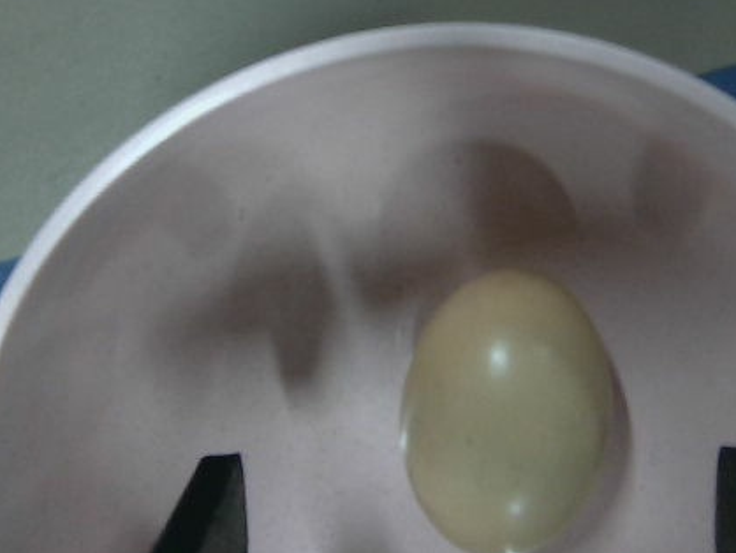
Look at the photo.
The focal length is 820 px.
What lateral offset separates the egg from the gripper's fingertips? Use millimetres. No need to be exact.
Right 6 millimetres

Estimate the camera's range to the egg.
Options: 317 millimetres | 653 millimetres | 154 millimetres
154 millimetres

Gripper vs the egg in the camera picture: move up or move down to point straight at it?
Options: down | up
up

